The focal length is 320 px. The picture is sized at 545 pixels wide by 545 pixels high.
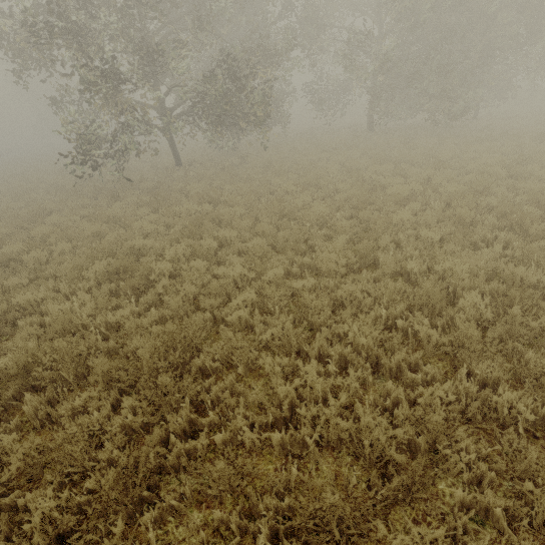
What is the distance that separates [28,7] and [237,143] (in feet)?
47.6

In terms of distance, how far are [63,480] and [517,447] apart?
4612mm

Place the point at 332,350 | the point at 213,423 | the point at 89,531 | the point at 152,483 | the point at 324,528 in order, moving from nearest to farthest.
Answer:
the point at 324,528
the point at 89,531
the point at 152,483
the point at 213,423
the point at 332,350

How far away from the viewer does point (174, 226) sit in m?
10.3

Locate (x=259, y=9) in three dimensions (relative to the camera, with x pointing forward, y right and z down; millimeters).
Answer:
(19828, -726, -15905)

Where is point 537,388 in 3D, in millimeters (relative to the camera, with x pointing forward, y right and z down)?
(3281, 2812, 1229)

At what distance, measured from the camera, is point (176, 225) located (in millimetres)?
9987

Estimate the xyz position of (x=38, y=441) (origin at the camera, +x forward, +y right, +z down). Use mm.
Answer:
(3583, -2577, 1868)

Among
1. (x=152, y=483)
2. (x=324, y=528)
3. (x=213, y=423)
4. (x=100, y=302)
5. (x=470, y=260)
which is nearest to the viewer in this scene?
(x=324, y=528)

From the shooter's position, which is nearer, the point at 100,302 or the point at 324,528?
the point at 324,528

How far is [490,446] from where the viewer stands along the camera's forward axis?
129 inches

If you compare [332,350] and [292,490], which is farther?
[332,350]

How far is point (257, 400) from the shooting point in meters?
4.17

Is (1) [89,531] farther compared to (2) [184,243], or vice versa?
(2) [184,243]

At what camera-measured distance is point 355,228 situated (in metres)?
8.45

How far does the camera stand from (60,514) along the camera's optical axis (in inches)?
121

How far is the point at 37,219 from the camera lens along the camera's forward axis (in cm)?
1269

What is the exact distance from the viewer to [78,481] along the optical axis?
3574mm

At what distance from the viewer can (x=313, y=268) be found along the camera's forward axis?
708 centimetres

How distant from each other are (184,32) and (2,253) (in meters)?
16.9

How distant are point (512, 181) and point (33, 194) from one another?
66.4 feet

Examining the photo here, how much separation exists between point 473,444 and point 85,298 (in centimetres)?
681

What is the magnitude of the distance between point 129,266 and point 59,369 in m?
3.00
